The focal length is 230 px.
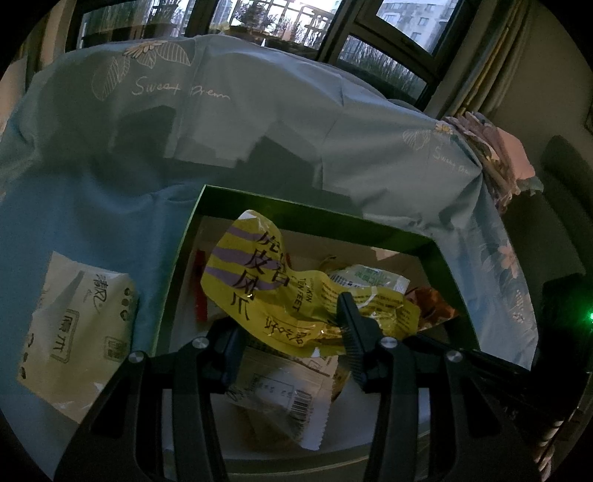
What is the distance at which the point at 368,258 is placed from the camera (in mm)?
257

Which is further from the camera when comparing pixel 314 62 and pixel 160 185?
pixel 314 62

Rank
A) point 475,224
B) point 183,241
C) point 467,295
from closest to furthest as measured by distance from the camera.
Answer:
point 183,241
point 467,295
point 475,224

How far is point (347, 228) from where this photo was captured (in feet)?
0.751

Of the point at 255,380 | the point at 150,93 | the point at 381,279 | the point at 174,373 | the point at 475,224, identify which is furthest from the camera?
the point at 475,224

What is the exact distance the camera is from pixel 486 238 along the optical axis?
18.16 inches

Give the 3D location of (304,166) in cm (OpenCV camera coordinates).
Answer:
(1.0, -11.9, 34.7)

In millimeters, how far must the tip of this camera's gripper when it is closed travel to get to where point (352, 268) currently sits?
103

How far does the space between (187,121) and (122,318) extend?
268mm

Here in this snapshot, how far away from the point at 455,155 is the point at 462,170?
5.3 cm

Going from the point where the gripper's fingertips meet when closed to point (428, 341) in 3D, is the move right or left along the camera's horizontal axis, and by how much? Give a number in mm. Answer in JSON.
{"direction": "right", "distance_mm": 96}

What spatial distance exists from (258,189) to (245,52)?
9.04 inches

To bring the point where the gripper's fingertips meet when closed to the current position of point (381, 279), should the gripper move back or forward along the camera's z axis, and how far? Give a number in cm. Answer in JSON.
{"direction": "forward", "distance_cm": 6.7}

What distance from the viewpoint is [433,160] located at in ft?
1.362

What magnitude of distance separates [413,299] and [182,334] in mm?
199

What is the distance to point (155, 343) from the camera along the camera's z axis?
0.091m

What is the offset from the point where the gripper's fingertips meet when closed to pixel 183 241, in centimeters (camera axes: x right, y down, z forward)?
(-7.6, -3.5, 0.9)

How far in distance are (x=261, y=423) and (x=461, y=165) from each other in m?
0.641

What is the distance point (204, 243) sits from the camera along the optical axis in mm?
201

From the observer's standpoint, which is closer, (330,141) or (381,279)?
(381,279)

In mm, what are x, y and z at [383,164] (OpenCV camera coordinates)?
(158, -143, 383)

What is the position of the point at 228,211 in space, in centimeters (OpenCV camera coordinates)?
(-6.3, -2.7, 19.8)

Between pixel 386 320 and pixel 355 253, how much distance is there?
0.114 metres

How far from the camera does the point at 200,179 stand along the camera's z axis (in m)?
0.284

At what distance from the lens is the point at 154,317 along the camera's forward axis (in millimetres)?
147

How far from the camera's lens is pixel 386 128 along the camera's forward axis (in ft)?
1.167

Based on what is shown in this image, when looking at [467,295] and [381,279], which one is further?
[467,295]
